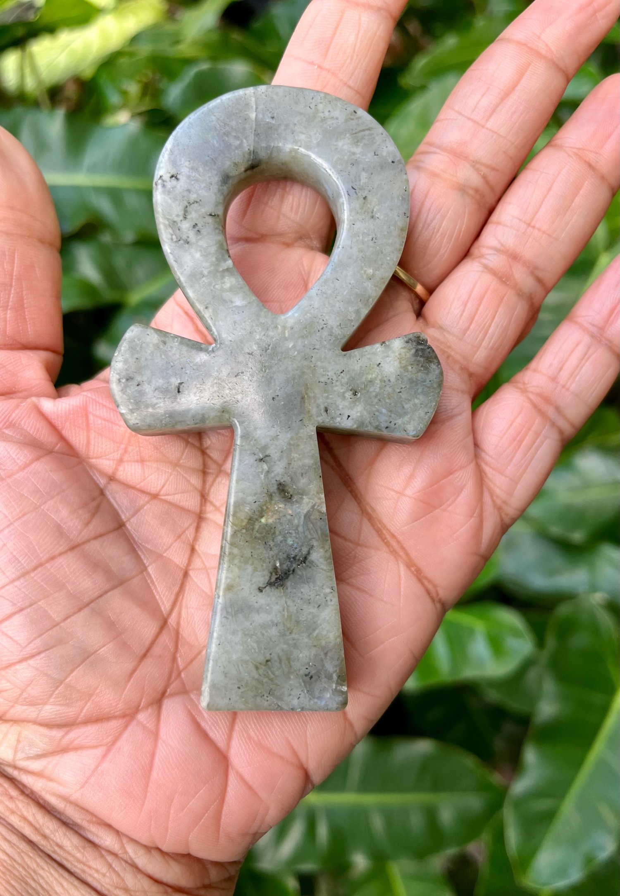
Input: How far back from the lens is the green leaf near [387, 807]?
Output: Around 31.5 cm
